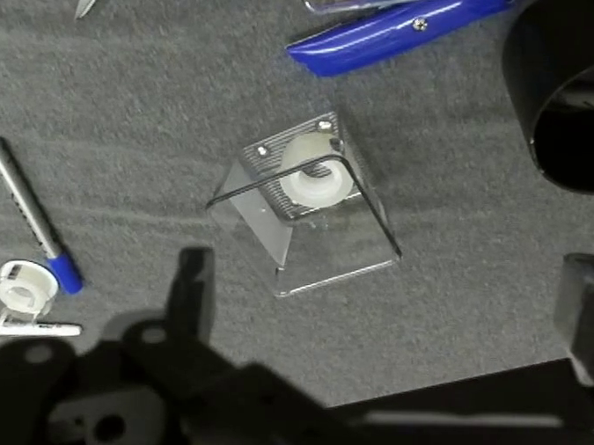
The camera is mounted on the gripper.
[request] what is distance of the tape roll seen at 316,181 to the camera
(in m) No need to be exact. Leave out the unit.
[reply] 0.47
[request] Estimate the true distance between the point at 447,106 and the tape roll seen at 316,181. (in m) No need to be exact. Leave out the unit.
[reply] 0.11
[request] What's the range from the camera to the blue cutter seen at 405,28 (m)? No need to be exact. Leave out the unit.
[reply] 0.40
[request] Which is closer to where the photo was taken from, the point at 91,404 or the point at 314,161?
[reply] point at 91,404
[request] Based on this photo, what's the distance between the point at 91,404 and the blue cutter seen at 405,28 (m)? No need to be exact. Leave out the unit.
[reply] 0.34
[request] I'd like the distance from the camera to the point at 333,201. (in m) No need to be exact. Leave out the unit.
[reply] 0.48
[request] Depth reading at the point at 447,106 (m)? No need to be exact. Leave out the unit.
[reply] 0.45
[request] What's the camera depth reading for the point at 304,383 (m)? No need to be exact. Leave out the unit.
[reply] 0.69
